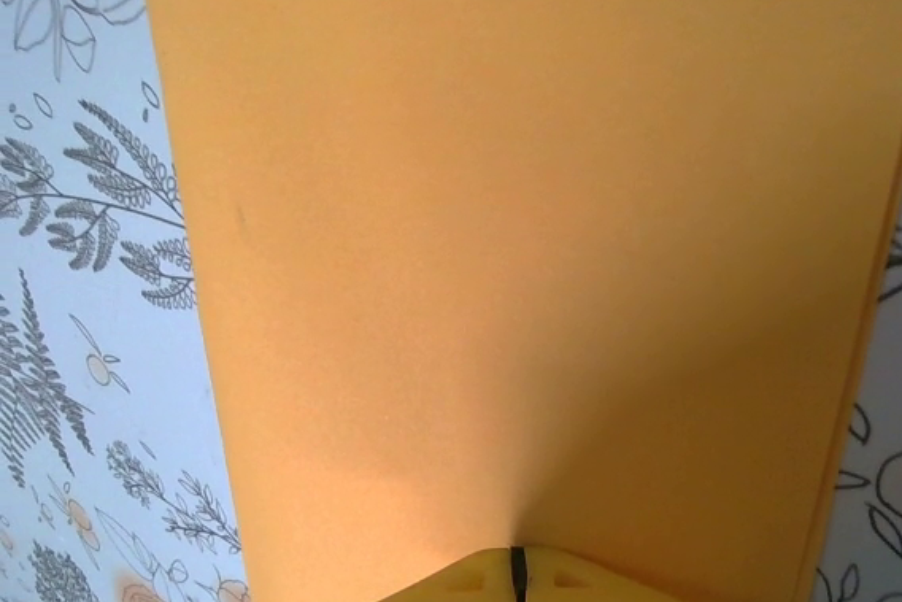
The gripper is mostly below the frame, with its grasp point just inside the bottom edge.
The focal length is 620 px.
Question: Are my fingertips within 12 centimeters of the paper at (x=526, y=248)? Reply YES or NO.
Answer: YES

